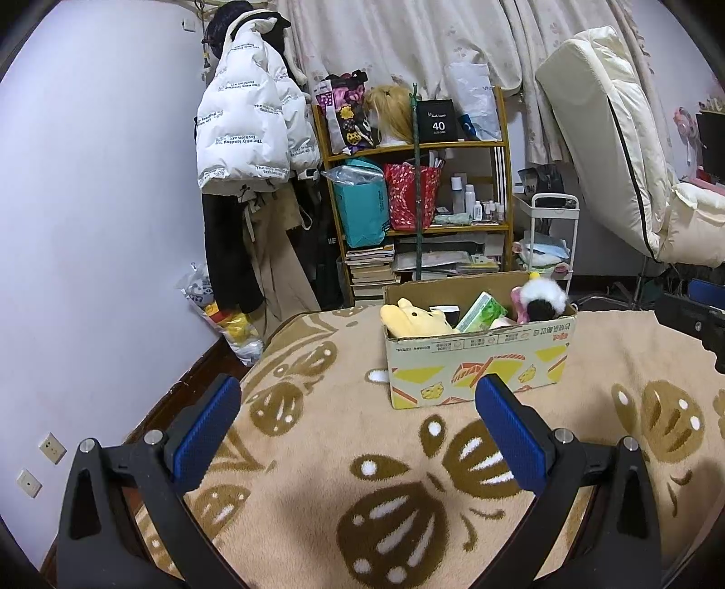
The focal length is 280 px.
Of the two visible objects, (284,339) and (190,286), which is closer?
(284,339)

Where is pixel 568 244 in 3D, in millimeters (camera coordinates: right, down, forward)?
(977, -236, 1012)

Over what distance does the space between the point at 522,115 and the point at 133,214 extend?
167.3 cm

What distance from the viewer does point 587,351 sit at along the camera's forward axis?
34.0 centimetres

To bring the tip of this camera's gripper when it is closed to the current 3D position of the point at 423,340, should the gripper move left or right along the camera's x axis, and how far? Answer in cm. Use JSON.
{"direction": "right", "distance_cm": 6.8}

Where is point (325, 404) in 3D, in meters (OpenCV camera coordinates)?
(-0.045, 0.150, 0.363)

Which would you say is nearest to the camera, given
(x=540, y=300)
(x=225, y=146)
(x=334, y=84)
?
(x=540, y=300)

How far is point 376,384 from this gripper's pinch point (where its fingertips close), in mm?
268

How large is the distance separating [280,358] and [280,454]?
0.222m

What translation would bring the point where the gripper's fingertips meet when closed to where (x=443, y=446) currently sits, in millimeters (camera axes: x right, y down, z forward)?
(97, 137, 145)

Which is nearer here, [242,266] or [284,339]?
[284,339]

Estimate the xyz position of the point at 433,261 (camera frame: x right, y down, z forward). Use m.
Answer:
(0.303, -0.136, 1.100)

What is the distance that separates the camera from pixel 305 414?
0.355m

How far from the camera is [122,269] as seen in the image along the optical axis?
2.411 ft

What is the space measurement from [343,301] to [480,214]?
716mm

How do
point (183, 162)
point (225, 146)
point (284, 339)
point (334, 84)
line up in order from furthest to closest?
point (183, 162) > point (334, 84) > point (225, 146) > point (284, 339)

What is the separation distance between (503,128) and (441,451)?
40.08 inches

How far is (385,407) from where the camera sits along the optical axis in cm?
34.0

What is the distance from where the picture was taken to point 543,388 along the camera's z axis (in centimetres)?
30.7

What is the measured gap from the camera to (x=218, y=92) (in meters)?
0.605

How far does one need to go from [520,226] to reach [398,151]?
1.874 feet

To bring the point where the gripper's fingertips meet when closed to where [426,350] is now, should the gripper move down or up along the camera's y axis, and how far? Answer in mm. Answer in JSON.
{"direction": "down", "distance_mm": 23}

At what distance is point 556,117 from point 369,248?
3.311 ft

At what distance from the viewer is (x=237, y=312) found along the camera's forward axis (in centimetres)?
104.3

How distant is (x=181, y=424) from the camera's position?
6.8 cm

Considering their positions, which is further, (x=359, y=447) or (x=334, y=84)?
(x=334, y=84)

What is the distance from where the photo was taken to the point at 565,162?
2.746ft
